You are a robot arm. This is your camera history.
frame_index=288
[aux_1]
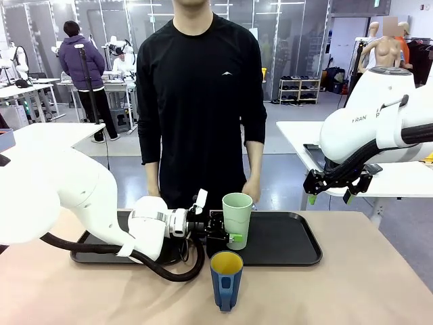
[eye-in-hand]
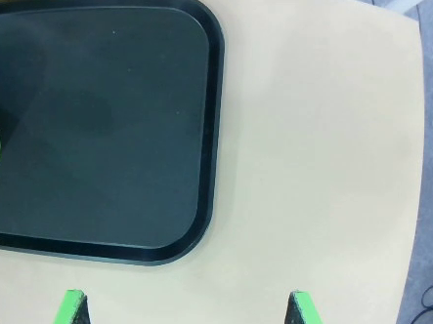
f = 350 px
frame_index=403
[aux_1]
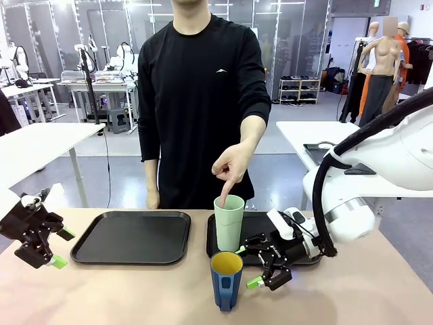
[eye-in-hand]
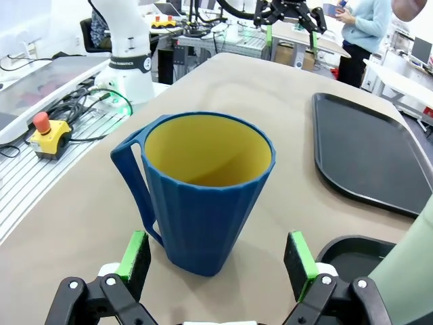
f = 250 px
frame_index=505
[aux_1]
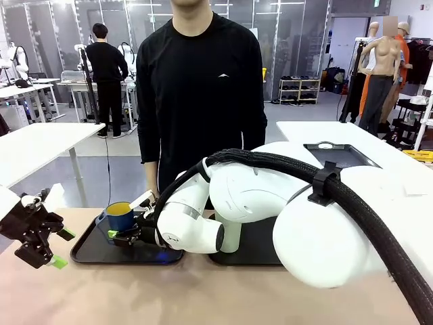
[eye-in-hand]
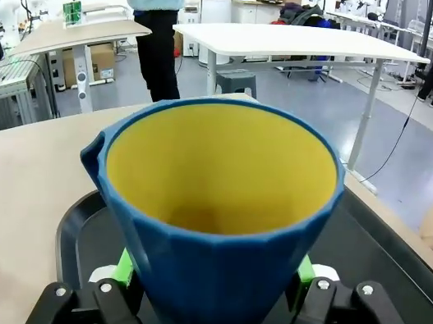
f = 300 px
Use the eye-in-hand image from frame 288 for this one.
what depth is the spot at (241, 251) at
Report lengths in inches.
13.5 inches
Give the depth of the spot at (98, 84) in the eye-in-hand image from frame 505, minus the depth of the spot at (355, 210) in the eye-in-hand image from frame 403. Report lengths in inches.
106.4 inches
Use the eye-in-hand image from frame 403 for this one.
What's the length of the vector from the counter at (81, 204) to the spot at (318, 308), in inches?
9.8 inches
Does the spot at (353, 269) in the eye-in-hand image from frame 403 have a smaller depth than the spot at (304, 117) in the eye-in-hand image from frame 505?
yes
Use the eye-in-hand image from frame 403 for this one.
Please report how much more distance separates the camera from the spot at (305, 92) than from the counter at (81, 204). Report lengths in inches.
12.1 inches
